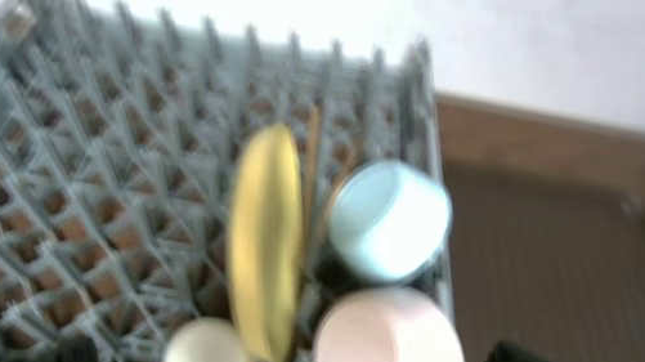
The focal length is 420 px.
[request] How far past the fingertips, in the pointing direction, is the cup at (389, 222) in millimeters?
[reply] 239mm
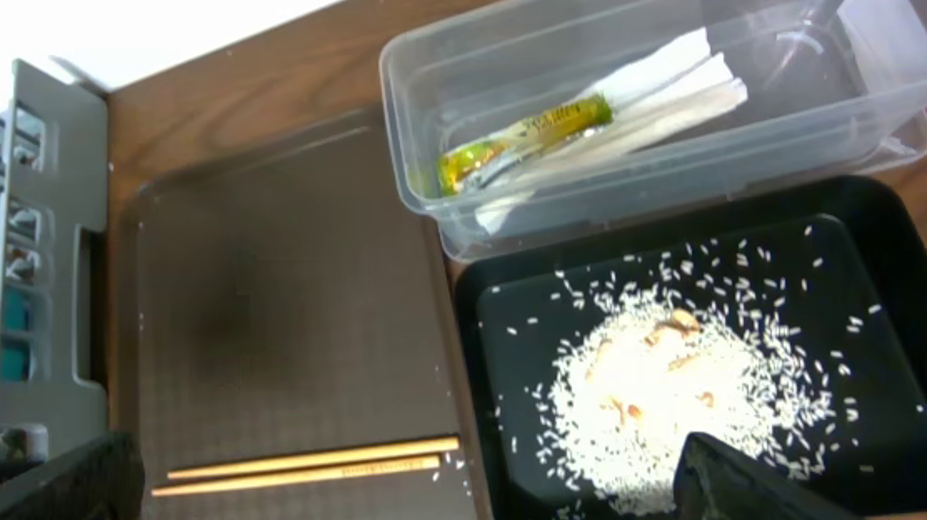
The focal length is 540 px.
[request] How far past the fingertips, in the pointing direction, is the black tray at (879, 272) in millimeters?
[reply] 236mm
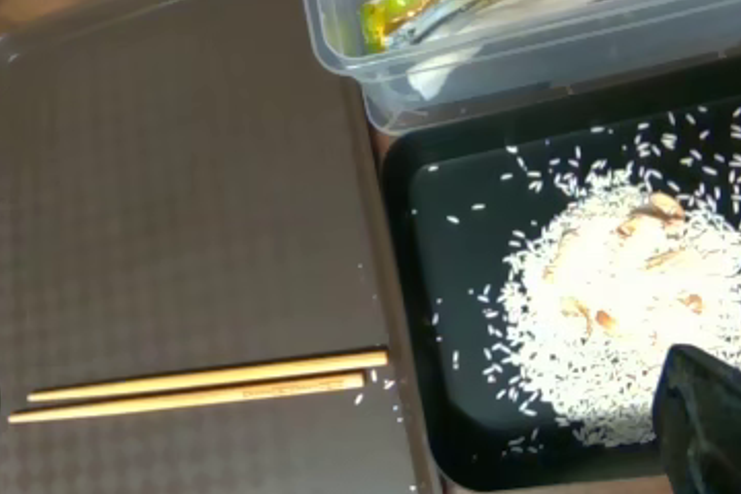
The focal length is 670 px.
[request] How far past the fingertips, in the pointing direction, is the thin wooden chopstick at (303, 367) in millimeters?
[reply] 234mm
